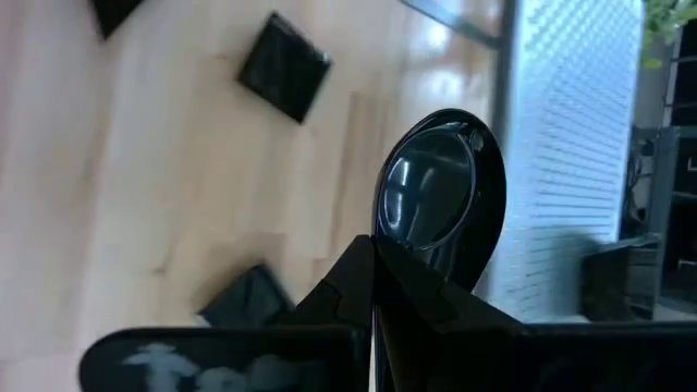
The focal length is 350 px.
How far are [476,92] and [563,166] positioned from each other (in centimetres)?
21.7

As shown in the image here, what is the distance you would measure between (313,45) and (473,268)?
22.6 centimetres

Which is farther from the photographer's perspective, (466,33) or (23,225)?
(466,33)

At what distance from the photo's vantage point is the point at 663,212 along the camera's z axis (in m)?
2.326

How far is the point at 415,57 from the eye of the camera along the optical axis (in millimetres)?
372

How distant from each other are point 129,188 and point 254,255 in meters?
0.101

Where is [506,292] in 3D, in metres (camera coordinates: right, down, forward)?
(0.102, 0.061, 0.221)

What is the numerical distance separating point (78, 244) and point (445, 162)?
0.218 meters

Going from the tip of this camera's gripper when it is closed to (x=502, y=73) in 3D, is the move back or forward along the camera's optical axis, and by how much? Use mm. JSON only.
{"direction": "forward", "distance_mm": 102}

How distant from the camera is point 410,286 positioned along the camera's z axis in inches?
2.87

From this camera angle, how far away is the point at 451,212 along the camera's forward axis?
130mm

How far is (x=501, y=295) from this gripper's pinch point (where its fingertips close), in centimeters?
14.4

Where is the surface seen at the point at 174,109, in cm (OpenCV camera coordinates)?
(-11.5, -5.7, 23.6)

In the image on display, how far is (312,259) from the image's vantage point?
1.033 ft

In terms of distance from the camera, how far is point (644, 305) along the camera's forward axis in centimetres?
28.3

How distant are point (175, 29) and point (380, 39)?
187 mm

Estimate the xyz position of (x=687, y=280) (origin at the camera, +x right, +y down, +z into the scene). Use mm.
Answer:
(2196, 549, 2242)

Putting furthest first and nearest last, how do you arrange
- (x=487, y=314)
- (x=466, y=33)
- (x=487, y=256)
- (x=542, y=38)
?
(x=466, y=33)
(x=542, y=38)
(x=487, y=256)
(x=487, y=314)

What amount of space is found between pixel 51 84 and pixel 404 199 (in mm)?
210

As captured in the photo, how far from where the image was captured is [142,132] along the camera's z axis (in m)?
0.225

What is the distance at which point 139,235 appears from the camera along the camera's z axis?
229mm

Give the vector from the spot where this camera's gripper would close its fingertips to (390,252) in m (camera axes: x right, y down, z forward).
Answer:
(0.001, -0.004, -0.017)

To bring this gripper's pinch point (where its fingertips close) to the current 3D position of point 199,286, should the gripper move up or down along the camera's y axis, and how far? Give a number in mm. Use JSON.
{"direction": "down", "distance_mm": 49}

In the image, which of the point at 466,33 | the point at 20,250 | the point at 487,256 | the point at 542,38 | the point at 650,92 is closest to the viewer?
the point at 487,256

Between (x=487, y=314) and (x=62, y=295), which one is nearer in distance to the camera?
(x=487, y=314)

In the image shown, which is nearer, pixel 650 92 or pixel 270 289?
pixel 270 289

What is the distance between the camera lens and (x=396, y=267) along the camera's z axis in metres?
0.083
